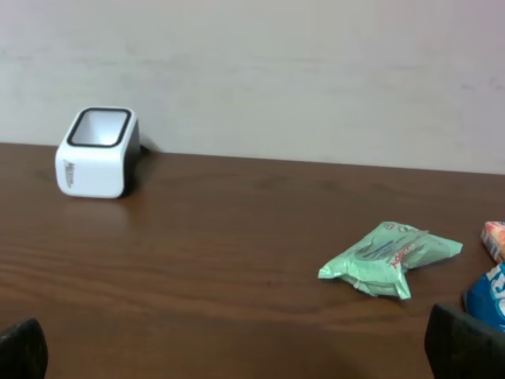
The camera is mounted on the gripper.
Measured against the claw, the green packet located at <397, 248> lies right.
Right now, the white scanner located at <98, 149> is 412 mm from the gripper tips.
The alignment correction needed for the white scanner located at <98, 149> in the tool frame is 159 mm left and 55 mm down.
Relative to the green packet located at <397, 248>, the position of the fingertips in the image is lower.
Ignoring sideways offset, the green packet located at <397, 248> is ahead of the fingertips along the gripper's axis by 234 mm.
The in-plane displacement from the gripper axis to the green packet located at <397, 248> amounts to 158 mm right and 109 mm down.
